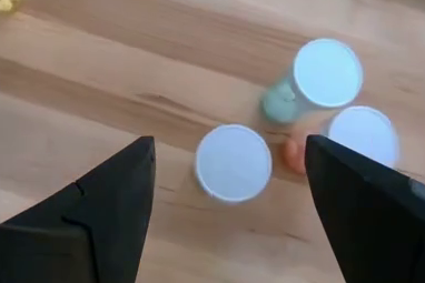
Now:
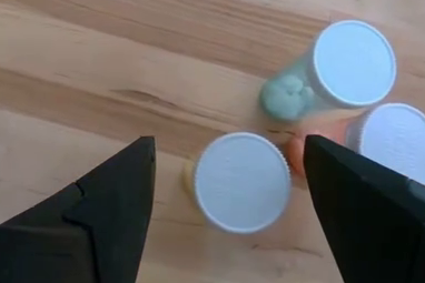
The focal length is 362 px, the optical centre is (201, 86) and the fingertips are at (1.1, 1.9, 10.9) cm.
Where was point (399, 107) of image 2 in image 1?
[362, 109]
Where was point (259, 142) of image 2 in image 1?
[247, 132]
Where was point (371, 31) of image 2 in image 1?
[341, 48]
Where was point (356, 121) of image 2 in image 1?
[329, 120]
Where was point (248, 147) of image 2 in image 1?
[238, 135]
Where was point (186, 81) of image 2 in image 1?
[197, 88]
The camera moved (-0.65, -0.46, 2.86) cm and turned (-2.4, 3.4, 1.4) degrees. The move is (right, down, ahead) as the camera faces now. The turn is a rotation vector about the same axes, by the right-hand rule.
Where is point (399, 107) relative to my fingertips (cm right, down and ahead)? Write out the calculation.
Match in image 1: (362, 109)
Lens distortion: small
Corrected for the turn = (362, 109) rotated by (2.4, -3.4, -1.4) degrees = (337, 90)
Shift in x = 337 - 399 = -62 px
Pixels from centre = 337 - 201 = 136 px
Depth = (focal length * move right - pixels from centre * move ahead) / shift = (362 * (-0.65) - 136 * 2.86) / (-62) = (-235.3 - 388.96) / (-62) = -624.26 / (-62) = 10.1 cm
Right of the camera = (x - centre x) * depth / focal length = (399 - 201) * 10.1 / 362 = 5.5 cm
Down from the camera = (y - centre y) * depth / focal length = (107 - 86) * 10.1 / 362 = 0.6 cm
From the fingertips = (right, down, depth) - fingertips = (5.5, 0.6, 10.1) - (1.1, 1.9, 10.9) = (4.4, -1.3, -0.8) cm
Would the fingertips close on that exact spot? maybe
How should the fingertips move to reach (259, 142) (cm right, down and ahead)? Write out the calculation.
Match in image 1: (247, 132)
Lens distortion: small
Corrected for the turn = (247, 132) rotated by (2.4, -3.4, -1.4) degrees = (226, 116)
Shift in x = 226 - 259 = -33 px
Pixels from centre = 226 - 201 = 25 px
Depth = (focal length * move right - pixels from centre * move ahead) / shift = (362 * (-0.65) - 25 * 2.86) / (-33) = (-235.3 - 71.5) / (-33) = -306.8 / (-33) = 9.3 cm
Right of the camera = (x - centre x) * depth / focal length = (259 - 201) * 9.3 / 362 = 1.5 cm
Down from the camera = (y - centre y) * depth / focal length = (142 - 86) * 9.3 / 362 = 1.4 cm
From the fingertips = (right, down, depth) - fingertips = (1.5, 1.4, 9.3) - (1.1, 1.9, 10.9) = (0.4, -0.5, -1.6) cm
Would the fingertips close on that exact spot? yes
